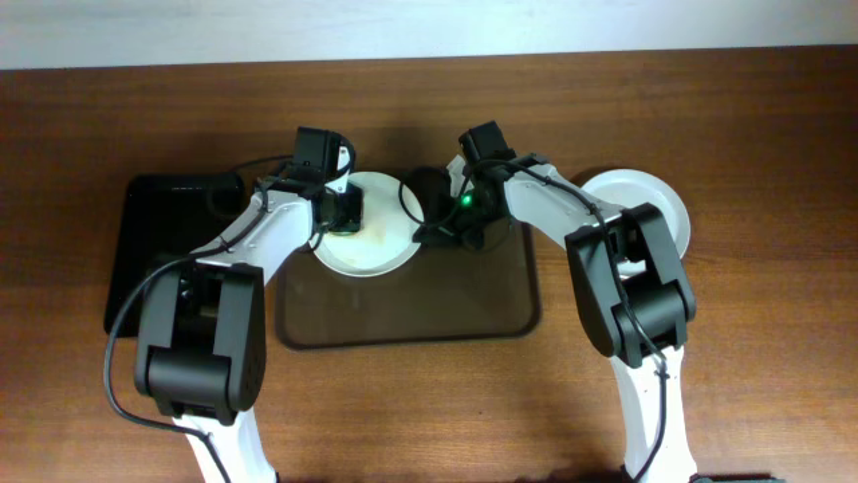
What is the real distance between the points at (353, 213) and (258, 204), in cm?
24.0
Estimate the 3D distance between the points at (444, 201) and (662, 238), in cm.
37.9
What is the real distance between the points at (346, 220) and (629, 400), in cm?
45.2
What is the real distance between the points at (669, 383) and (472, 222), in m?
0.357
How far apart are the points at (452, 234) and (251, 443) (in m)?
0.403
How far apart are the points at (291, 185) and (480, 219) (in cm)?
28.2
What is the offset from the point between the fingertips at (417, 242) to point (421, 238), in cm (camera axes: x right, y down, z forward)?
0.7, -0.6, -1.2
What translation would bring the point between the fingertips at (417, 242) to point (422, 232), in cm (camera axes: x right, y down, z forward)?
0.9, -1.5, -1.2
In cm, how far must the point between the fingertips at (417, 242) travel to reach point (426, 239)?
3.6
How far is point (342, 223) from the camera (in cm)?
88.1
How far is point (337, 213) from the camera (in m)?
0.846
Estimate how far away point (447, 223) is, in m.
0.875
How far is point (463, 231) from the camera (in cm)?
88.7
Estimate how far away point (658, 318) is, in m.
0.567
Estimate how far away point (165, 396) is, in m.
0.514
